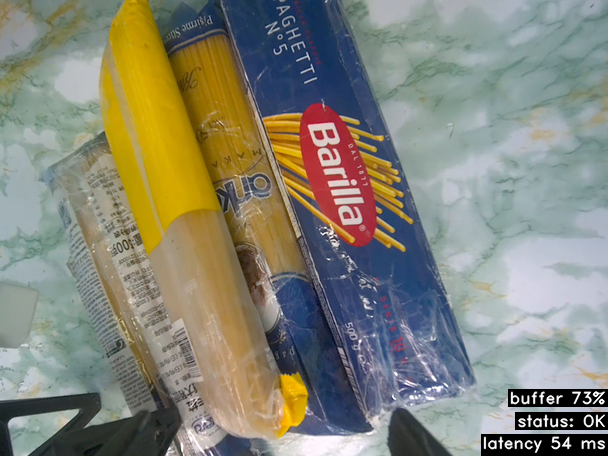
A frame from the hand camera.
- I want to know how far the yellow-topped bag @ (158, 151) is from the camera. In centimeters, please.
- 17.0 centimetres or so.
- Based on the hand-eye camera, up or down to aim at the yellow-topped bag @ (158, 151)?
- Up in the wrist-cam view.
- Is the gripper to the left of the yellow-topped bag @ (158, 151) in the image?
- No
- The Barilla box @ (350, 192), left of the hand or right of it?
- Right, no doubt.
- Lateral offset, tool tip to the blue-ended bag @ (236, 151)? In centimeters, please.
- Close to 2.0 centimetres to the left.
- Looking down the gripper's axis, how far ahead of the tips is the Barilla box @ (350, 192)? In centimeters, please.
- Approx. 10.2 centimetres.
